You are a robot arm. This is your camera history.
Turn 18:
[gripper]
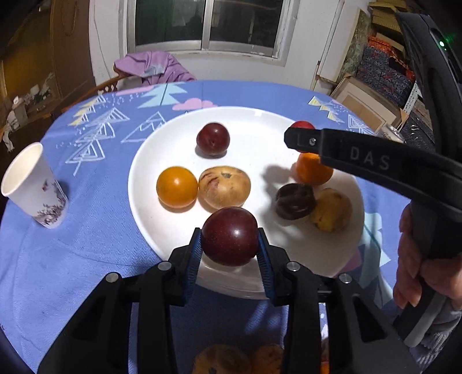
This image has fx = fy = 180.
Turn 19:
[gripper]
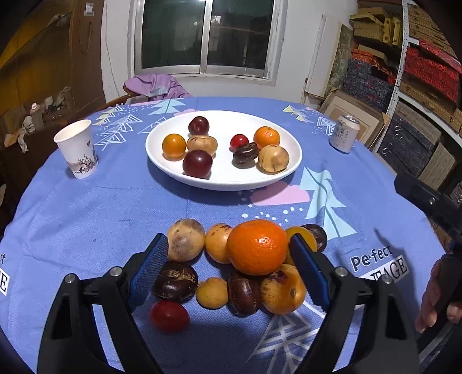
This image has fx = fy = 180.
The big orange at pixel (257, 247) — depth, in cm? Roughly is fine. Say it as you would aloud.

Eleven centimetres

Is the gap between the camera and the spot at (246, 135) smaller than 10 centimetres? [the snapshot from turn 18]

Nope

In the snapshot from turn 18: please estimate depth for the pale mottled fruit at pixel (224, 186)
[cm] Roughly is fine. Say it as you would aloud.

Fourteen centimetres

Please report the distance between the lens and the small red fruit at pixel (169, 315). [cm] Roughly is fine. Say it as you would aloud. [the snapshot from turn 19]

Ten centimetres

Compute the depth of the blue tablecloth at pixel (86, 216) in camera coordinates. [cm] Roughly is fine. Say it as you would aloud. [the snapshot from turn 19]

Eighteen centimetres

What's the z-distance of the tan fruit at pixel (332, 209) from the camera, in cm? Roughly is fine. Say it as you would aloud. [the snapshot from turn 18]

Fourteen centimetres

